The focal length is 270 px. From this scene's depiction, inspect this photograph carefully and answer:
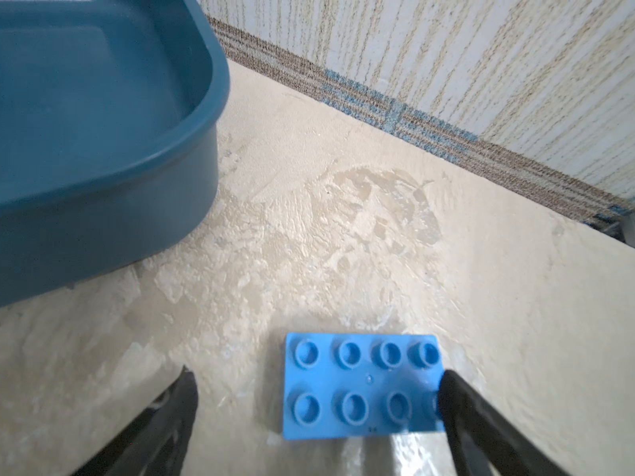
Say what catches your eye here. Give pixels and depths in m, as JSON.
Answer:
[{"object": "light blue lego", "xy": [362, 387], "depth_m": 0.101}]

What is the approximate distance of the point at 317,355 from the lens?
0.336 ft

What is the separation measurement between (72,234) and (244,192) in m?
0.082

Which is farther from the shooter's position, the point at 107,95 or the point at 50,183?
the point at 107,95

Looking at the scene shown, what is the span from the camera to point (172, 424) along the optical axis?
0.080m

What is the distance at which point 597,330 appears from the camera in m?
0.154

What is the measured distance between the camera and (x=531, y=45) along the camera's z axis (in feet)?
0.601

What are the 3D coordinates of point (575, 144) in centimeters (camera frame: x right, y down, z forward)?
(21.3, -7.2, 21.9)

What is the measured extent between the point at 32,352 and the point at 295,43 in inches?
10.77

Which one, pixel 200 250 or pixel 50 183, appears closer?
pixel 50 183

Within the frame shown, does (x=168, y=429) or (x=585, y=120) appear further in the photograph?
(x=585, y=120)

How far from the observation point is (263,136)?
17.7 centimetres

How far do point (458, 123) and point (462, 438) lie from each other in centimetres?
23.8

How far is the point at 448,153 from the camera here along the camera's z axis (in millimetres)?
268

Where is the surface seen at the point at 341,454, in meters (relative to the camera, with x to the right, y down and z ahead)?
(0.009, 0.077, 0.104)

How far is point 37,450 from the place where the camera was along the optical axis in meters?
0.090

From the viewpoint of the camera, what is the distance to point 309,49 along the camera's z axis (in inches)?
9.72

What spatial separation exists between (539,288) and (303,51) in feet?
0.853
